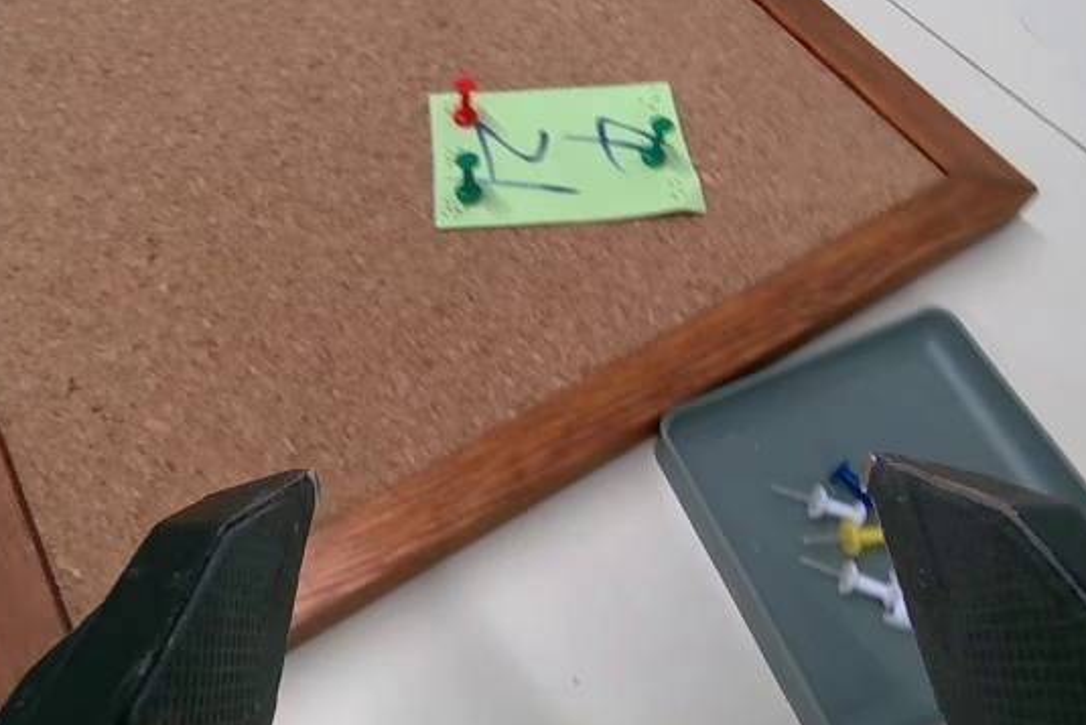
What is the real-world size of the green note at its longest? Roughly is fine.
The actual length of the green note is close to 8 centimetres.

